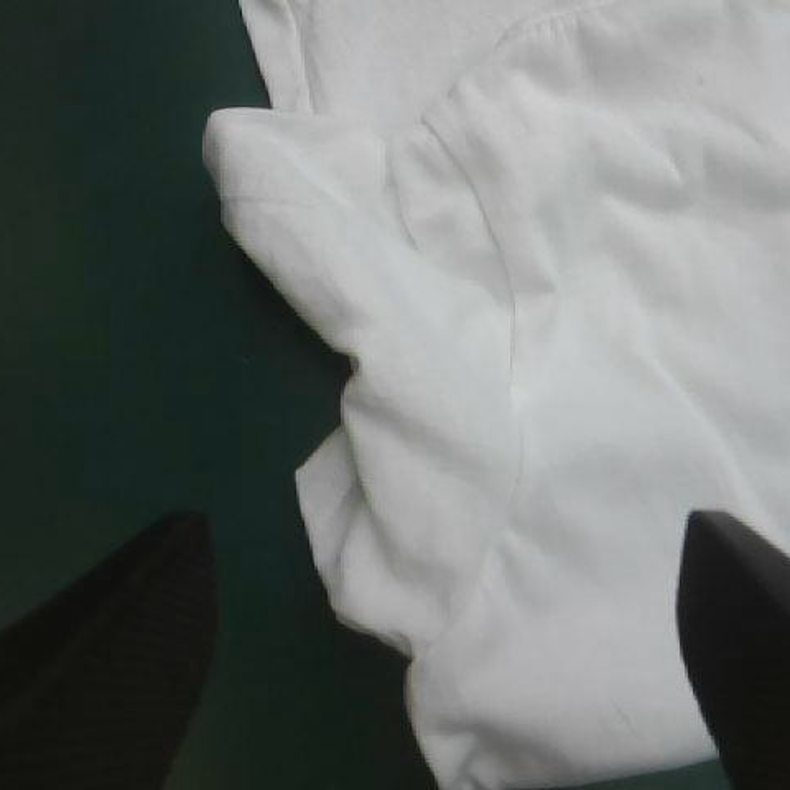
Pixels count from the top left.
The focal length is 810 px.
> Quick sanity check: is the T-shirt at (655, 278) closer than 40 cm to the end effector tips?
Yes
